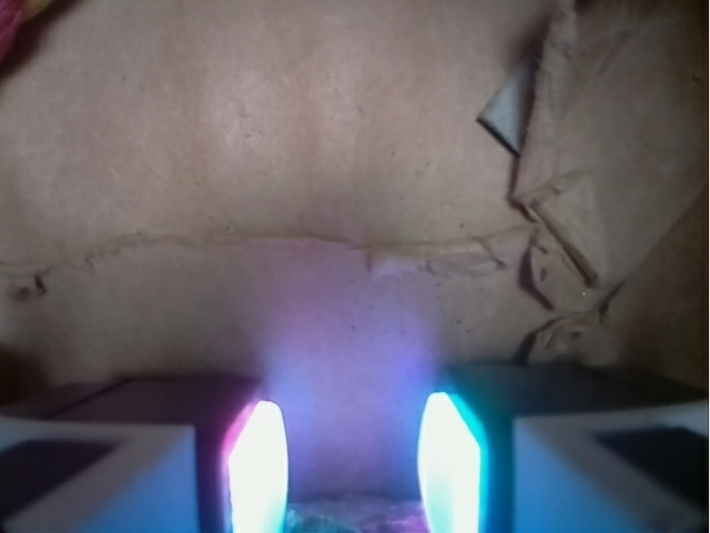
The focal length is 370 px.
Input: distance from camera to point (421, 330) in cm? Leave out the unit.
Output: 6.0
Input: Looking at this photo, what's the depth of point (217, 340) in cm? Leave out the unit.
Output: 5.8
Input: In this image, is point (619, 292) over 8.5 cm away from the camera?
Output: No.
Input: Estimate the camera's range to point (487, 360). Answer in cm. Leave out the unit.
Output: 6.2
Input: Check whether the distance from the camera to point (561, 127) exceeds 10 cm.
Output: No.
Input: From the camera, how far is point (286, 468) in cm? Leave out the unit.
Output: 6.3
